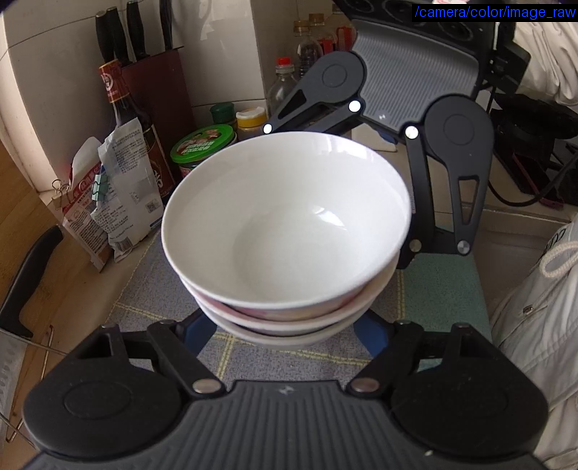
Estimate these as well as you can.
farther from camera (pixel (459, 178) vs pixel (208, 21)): pixel (208, 21)
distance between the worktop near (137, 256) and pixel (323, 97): 30.5 centimetres
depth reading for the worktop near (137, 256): 32.4 centimetres
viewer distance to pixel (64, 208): 27.2 centimetres
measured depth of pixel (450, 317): 21.7 centimetres
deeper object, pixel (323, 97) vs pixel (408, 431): pixel (323, 97)
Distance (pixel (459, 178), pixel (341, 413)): 11.7 centimetres
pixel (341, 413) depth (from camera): 4.9 centimetres
